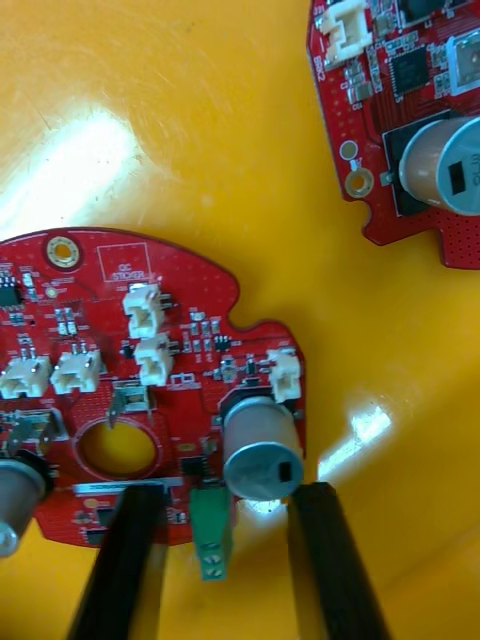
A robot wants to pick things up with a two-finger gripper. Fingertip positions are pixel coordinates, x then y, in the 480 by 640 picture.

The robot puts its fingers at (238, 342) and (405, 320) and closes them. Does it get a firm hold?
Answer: No

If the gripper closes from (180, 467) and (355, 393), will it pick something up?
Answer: Yes

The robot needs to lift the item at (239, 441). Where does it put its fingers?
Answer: [[178, 430], [334, 415]]

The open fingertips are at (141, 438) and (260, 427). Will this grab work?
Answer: No

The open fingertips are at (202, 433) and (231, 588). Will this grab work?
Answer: No

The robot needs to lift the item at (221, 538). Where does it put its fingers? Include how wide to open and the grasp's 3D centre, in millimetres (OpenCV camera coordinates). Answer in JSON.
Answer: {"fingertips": [[154, 527], [272, 513]], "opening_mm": 32, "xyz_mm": [-5, 57, 106]}

